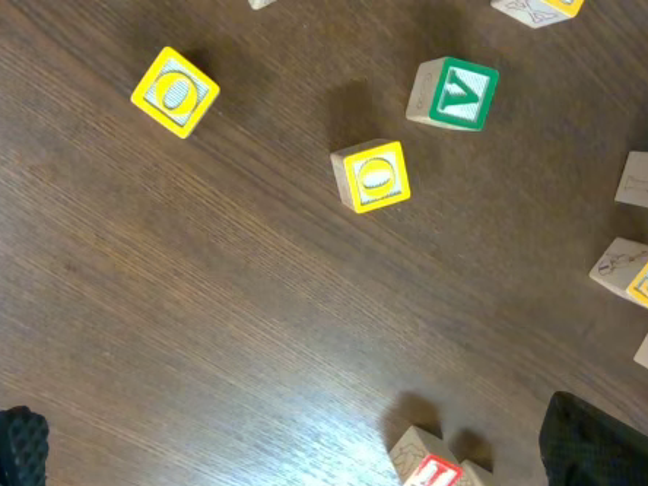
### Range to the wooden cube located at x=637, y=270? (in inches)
10.9in

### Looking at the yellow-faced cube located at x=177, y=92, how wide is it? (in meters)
0.031m

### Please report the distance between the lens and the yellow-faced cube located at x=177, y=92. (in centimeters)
21.8cm

